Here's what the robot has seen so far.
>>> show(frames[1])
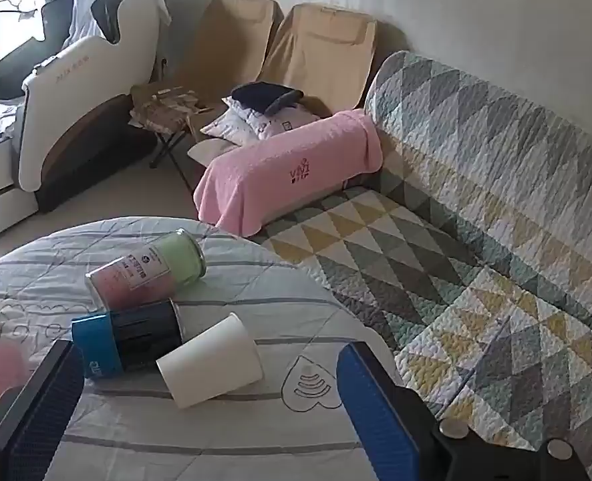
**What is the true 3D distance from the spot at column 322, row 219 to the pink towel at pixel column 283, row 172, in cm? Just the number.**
18.8

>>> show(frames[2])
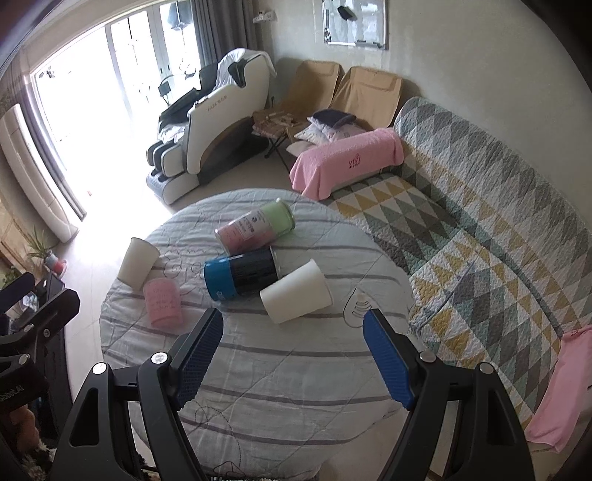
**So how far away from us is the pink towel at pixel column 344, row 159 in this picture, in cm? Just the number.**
91.2

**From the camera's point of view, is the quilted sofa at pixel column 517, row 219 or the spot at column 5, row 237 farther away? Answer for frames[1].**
spot at column 5, row 237

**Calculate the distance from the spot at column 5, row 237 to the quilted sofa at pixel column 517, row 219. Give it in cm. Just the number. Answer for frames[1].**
203.0

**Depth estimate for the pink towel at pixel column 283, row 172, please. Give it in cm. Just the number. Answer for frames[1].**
109.5

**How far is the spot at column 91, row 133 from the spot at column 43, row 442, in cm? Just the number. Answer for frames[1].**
199.4

